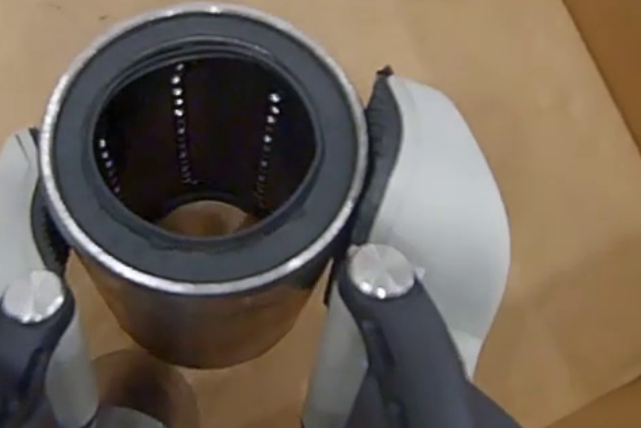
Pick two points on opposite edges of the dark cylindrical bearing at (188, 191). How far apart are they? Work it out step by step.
Actual size ≈ 5.2 cm
Edges: (82, 259), (352, 87)
Apparent size = sqrt((352 - 82)^2 + (259 - 87)^2) = 320 px
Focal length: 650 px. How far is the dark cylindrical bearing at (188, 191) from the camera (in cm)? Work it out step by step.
Depth = focal length * actual size / apparent size = 650 * 5.2 / 320 = 10.6 cm
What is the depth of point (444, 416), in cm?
7.1
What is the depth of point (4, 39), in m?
0.174
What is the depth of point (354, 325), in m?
0.086
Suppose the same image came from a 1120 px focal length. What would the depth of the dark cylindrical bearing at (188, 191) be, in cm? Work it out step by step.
Depth = focal length * actual size / apparent size = 1120 * 5.2 / 320 = 18.2 cm
